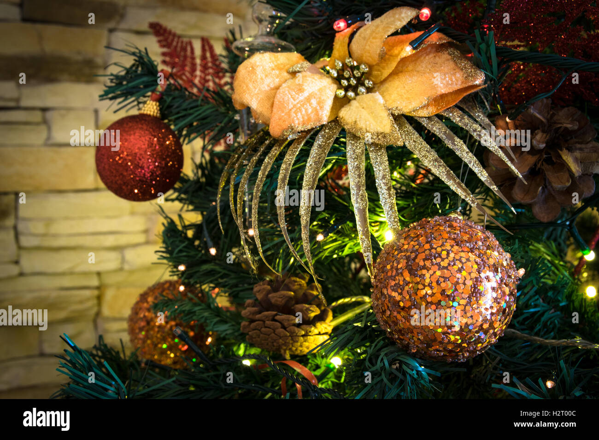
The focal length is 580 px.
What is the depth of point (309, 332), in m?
0.377
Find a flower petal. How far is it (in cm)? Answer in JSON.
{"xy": [429, 81], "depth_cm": 30.6}
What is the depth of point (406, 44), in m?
0.311
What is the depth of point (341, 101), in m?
0.324
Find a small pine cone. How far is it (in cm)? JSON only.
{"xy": [284, 316], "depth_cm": 37.2}
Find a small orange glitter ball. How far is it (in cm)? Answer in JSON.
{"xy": [445, 289], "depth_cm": 28.7}
